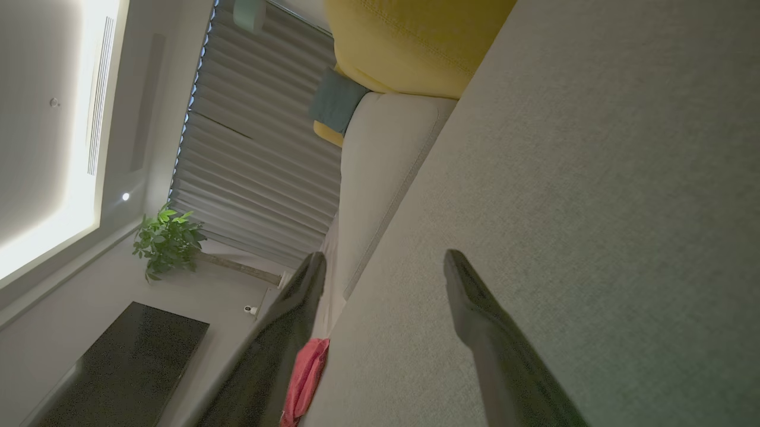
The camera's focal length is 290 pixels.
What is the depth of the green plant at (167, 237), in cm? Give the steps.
Physical span: about 65.9 cm
Edge pixels: (160, 210), (175, 267)
Apparent span = sqrt((175 - 160)^2 + (267 - 210)^2) = 59 px
Distance = focal length * physical span / apparent span = 290 * 65.9 / 59 = 323.9 cm
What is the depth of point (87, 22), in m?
2.116
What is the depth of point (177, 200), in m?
3.828
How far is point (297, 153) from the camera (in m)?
3.752
